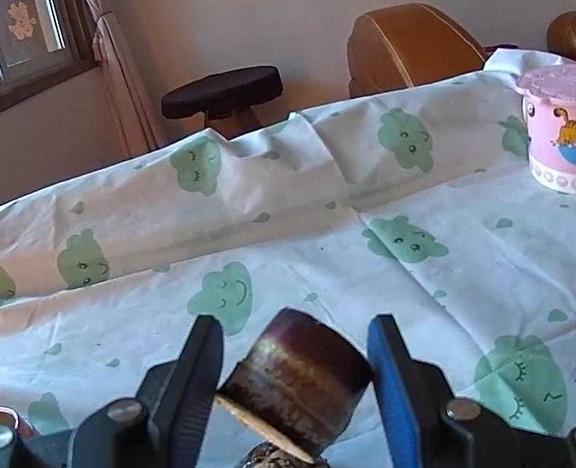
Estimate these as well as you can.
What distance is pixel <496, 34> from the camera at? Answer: Approximately 2.098 m.
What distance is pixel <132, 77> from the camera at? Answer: Approximately 2.094 m.
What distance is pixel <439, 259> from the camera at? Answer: Approximately 0.263 m.
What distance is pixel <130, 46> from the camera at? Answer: Approximately 2.135 m.
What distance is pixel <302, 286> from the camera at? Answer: Approximately 0.266 m.
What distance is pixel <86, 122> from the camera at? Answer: Approximately 1.908 m.
